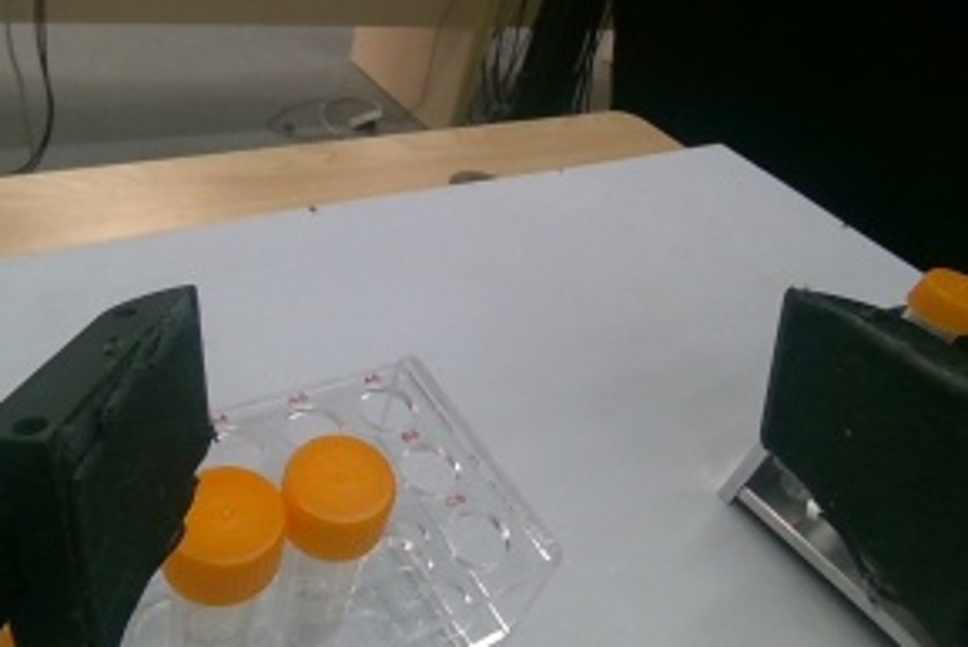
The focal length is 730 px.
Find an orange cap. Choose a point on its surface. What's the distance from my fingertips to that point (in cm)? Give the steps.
Where the fingertips would meet: pixel (476, 331), depth ~ 11.2 cm
Orange cap: pixel (339, 481), depth ~ 13.2 cm
Forward = object depth - fingertip depth = 13.2 - 11.2 = 2.0 cm
Right of the fingertips ~ -2.3 cm
Down from the fingertips ~ 2.7 cm
Straight-line distance = sqrt(forward**2 + right**2 + down**2) = sqrt(2.0**2 + (-2.3)**2 + 2.7**2) = 4.1 cm
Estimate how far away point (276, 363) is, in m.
0.321
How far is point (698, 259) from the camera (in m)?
0.469
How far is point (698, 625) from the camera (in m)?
0.266
